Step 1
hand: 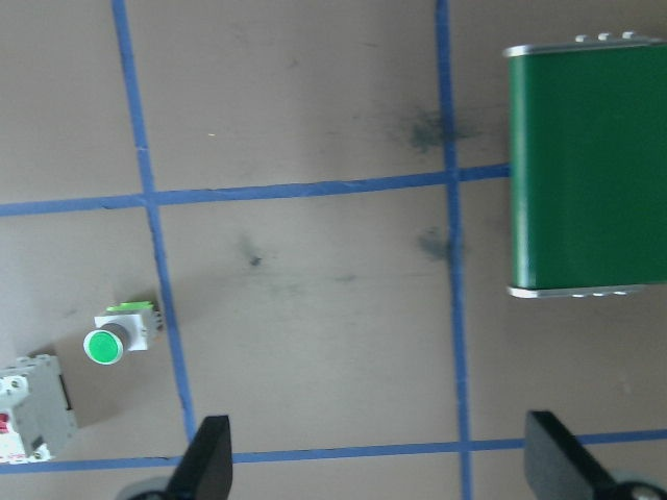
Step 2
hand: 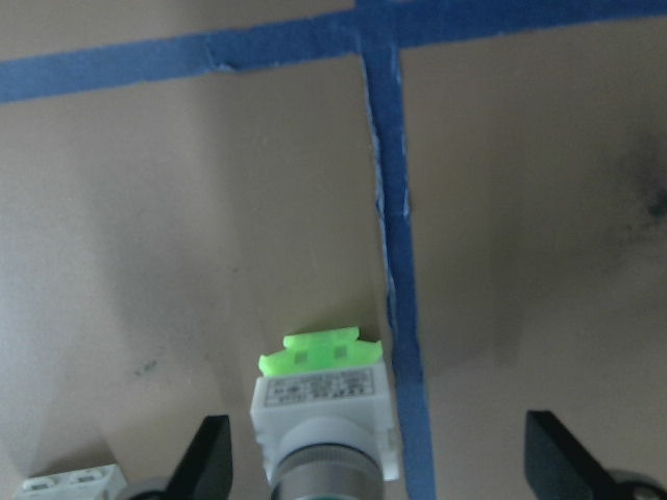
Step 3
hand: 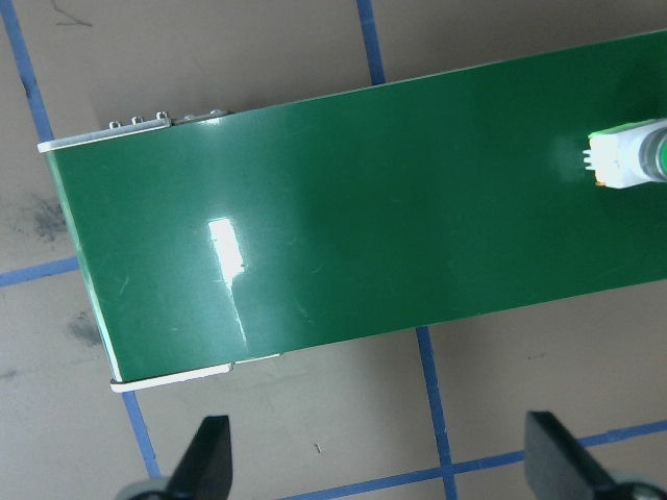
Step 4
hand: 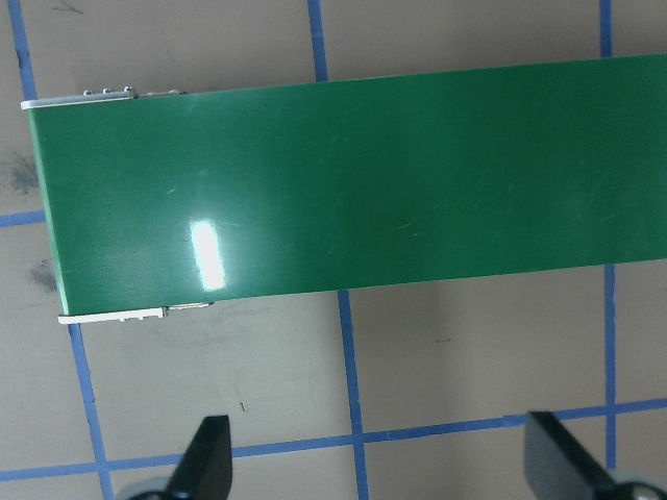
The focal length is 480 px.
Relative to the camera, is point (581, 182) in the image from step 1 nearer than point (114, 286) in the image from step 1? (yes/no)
yes
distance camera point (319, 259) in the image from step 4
Depth: 0.355 metres.
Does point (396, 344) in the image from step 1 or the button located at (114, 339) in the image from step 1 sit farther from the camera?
Point (396, 344) in the image from step 1, I'd say.
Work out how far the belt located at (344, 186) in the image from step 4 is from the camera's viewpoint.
That's 0.351 metres.
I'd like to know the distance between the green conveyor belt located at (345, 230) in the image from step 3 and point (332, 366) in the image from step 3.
roughly 0.140 metres
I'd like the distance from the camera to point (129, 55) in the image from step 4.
Roughly 0.398 metres from the viewpoint.
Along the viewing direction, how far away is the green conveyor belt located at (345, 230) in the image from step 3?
0.298 metres from the camera.
